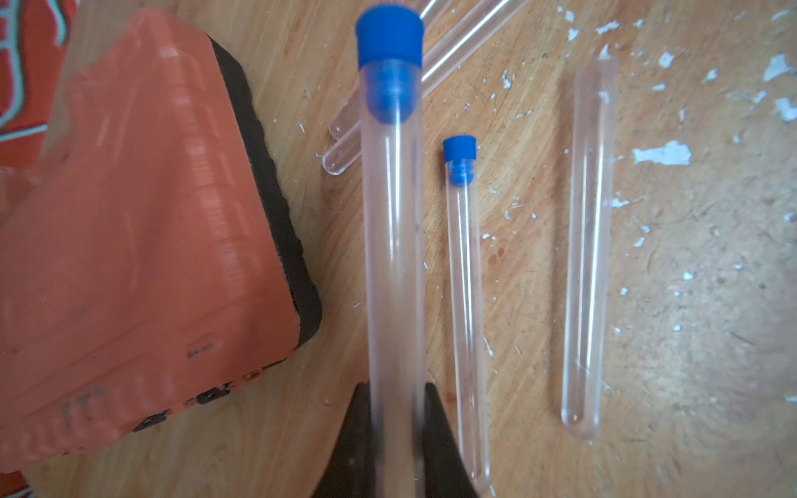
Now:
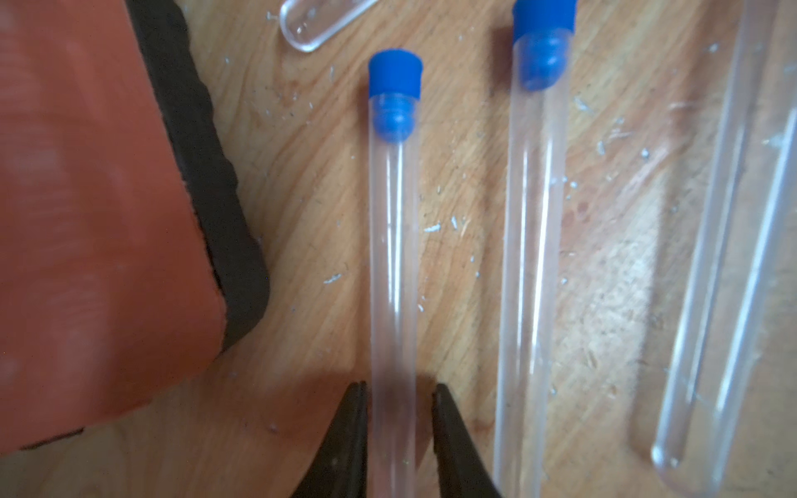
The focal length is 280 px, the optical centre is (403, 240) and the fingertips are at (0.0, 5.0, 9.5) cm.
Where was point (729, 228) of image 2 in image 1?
[587, 257]
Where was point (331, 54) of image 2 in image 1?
[351, 173]
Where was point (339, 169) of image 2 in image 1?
[358, 238]
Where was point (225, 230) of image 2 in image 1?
[297, 279]
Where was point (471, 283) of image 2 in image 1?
[439, 303]
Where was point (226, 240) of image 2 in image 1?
[298, 283]
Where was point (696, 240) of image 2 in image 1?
[568, 266]
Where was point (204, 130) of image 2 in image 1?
[284, 220]
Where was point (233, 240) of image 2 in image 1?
[301, 284]
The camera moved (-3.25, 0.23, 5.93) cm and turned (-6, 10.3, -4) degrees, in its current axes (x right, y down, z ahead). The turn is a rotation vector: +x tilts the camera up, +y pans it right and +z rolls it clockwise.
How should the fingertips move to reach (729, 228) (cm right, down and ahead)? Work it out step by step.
Same point in image 1: (587, 257)
Lens distortion: small
Without the rotation = (587, 257) rotated by (6, -10.3, 4) degrees = (521, 237)
Disparity in x = 521 - 729 = -208 px
Pixels from centre = 521 - 403 = 118 px
Depth = (focal length * move right - pixels from centre * move ahead) / disparity = (280 * (-3.25) - 118 * 5.93) / (-208) = (-910 - 699.74) / (-208) = -1609.74 / (-208) = 7.7 cm
Right of the camera = (x - centre x) * depth / focal length = (729 - 403) * 7.7 / 280 = 9.0 cm
Down from the camera = (y - centre y) * depth / focal length = (228 - 240) * 7.7 / 280 = -0.3 cm
Offset = (right, down, depth) - fingertips = (9.0, -0.3, 7.7) - (0.0, 5.0, 9.5) = (9.0, -5.3, -1.8) cm
Between the fingers? no
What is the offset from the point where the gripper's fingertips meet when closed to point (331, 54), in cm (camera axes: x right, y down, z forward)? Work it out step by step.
Same point in image 1: (351, 173)
Lens distortion: small
Without the rotation = (351, 173) rotated by (6, -10.3, 4) degrees = (300, 131)
Disparity in y = 131 - 54 = 77 px
Pixels from centre = 131 - 240 = -109 px
Depth = (focal length * move down - pixels from centre * move ahead) / disparity = (280 * 0.23 - (-109) * 5.93) / 77 = (64.4 - (-646.37)) / 77 = 710.77 / 77 = 9.2 cm
Right of the camera ≈ -2.4 cm
Down from the camera ≈ -5.8 cm
Offset = (right, down, depth) - fingertips = (-2.4, -5.8, 9.2) - (0.0, 5.0, 9.5) = (-2.4, -10.8, -0.3) cm
Between the fingers? no
